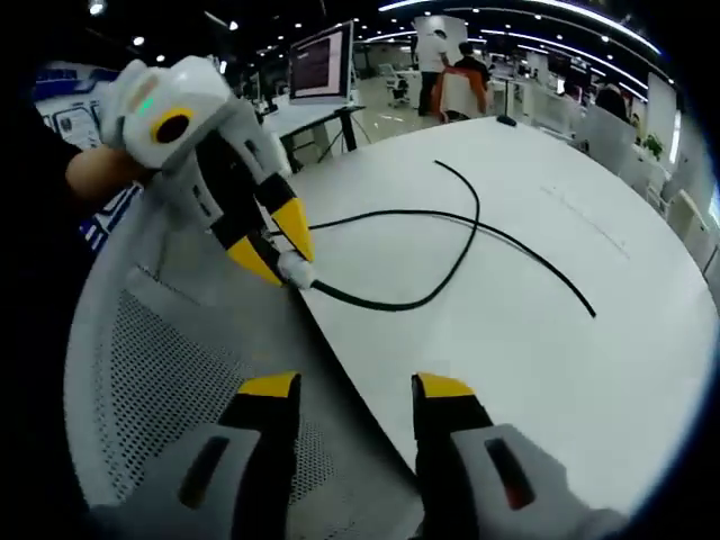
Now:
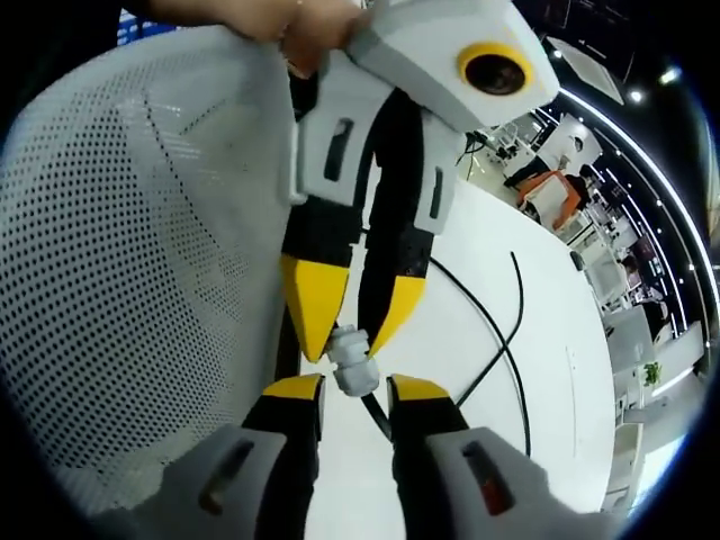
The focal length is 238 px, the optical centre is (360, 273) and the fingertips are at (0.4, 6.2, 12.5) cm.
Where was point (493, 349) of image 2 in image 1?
[465, 230]
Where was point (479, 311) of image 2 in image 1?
[435, 215]
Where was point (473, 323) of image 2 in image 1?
[433, 226]
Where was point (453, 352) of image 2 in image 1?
[430, 254]
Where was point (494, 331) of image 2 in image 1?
[458, 219]
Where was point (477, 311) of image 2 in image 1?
[433, 216]
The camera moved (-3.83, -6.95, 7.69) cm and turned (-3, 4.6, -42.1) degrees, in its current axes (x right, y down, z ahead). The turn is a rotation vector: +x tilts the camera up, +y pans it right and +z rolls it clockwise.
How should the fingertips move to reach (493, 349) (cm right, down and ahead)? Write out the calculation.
In image 1: (465, 230)
Lens distortion: too large to triangulate
Depth ≈ 28.2 cm
Right of the camera ≈ 18.5 cm
Down from the camera ≈ 10.6 cm
From the fingertips = (right, down, depth) - fingertips = (18.5, 10.6, 28.2) - (0.4, 6.2, 12.5) = (18.1, 4.4, 15.7) cm
Would the fingertips close on that exact spot? no
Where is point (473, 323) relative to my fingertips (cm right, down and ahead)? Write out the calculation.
In image 1: (433, 226)
Lens distortion: small
Without the rotation = (433, 226) rotated by (3, -4.6, 42.1) degrees = (431, 269)
Disparity in y = 269 - 323 = -54 px
Pixels from centre = 269 - 273 = -4 px
Depth = (focal length × move down - pixels from centre × move ahead) / disparity = (238 × (-6.95) - (-4) × 7.69) / (-54) = (-1654.1 - (-30.76)) / (-54) = -1623.34 / (-54) = 30.1 cm
Right of the camera ≈ 15.8 cm
Down from the camera ≈ 7.0 cm
From the fingertips = (right, down, depth) - fingertips = (15.8, 7.0, 30.1) - (0.4, 6.2, 12.5) = (15.4, 0.8, 17.6) cm
Would the fingertips close on that exact spot? no
